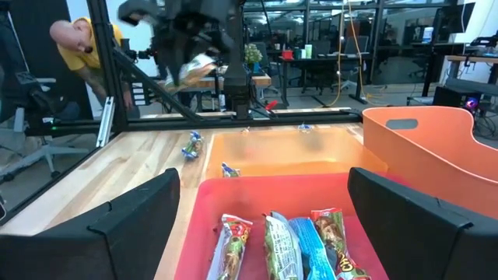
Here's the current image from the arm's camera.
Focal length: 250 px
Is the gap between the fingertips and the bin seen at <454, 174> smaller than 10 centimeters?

Nope.

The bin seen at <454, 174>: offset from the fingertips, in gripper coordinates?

Right 18.4 centimeters, then down 5.9 centimeters, then forward 11.7 centimeters.

